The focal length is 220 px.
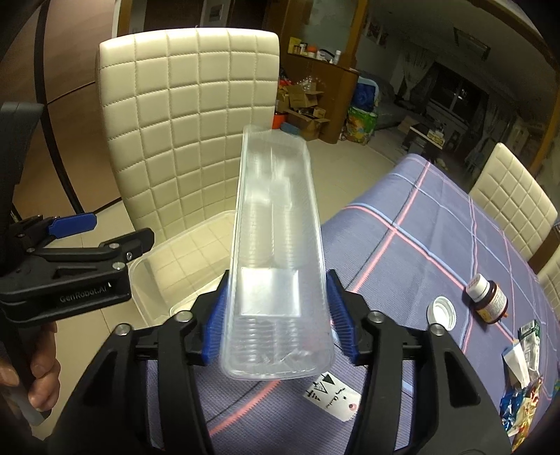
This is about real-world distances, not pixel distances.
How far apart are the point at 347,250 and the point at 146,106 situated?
0.39 meters

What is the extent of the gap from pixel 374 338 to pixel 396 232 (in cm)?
21.4

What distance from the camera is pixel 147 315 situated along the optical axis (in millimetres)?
250

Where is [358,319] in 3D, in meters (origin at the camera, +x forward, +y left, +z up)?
(0.077, -0.032, -0.038)

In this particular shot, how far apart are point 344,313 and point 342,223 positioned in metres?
0.17

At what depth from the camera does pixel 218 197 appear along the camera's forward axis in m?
0.56

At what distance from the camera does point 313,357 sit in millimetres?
99

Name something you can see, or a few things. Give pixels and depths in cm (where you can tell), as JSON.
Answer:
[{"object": "paper tag", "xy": [333, 396], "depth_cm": 11.5}, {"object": "bin", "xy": [175, 266]}, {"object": "long clear plastic tray", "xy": [277, 245]}, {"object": "brown medicine bottle", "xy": [488, 298]}, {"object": "white cap", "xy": [443, 312], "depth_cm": 16.7}, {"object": "purple checked cloth", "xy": [420, 245], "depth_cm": 24.0}]

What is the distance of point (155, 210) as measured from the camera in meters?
0.43

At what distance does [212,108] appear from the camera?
0.38 metres

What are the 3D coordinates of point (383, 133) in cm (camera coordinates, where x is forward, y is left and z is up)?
(307.8, -172.3, 152.5)

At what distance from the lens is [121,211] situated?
3.646 feet

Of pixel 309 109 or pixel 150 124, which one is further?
pixel 309 109

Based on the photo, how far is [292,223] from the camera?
0.15 meters

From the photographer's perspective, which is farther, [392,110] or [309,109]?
[392,110]

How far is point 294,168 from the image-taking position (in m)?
0.18

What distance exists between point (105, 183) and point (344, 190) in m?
1.73
